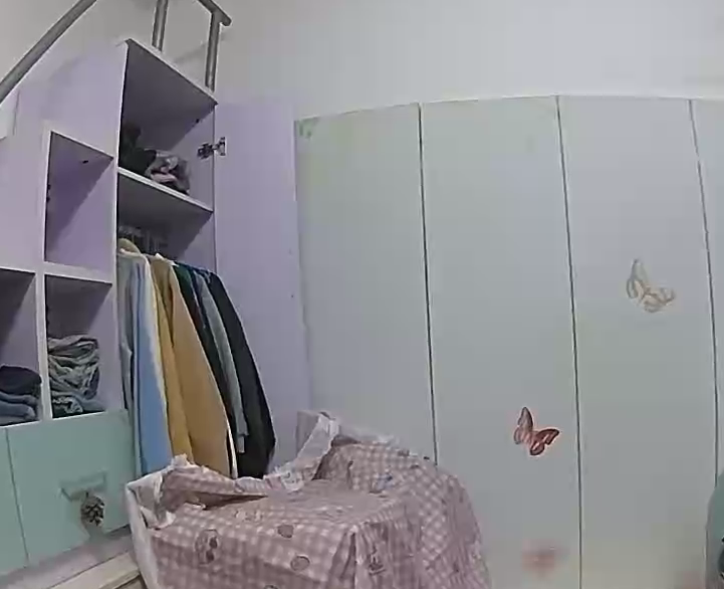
Would you say the surface at (109, 209) or the surface at (10, 349) is farther from the camera? surface at (109, 209)
Which one is farther, camera-wise: the surface at (601, 9) or the surface at (391, 522)? surface at (601, 9)
Find the distance between the surface at (343, 280) and the camera. Give it in m. Roughly is fine. Just the number. 1.8
the depth at the surface at (570, 349) (m)? Roughly is fine. Just the number. 1.6
What's the range from the camera to the surface at (651, 279) (m)? Roughly is fine. Just the number. 1.6
How much is the distance from the surface at (10, 349) to the surface at (343, 280) (m)? Roughly is fine. Just the number. 1.0
For the log: distance between the surface at (570, 349) and the surface at (651, 279) (m)? Roughly is fine. Just the number. 0.3
